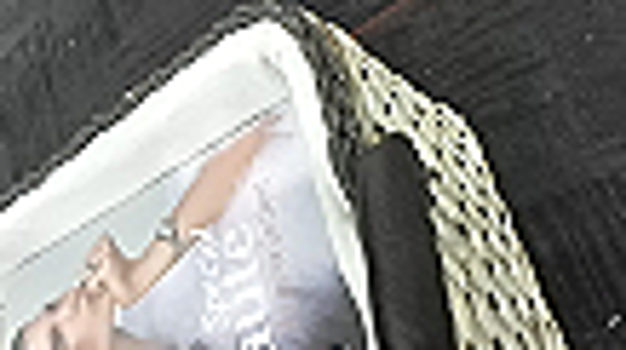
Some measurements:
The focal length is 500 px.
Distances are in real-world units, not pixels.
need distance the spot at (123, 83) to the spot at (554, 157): 628 mm.
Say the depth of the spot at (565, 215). 450 mm.
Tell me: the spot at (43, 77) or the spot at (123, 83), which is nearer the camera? The spot at (123, 83).
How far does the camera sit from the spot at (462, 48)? 507 mm.
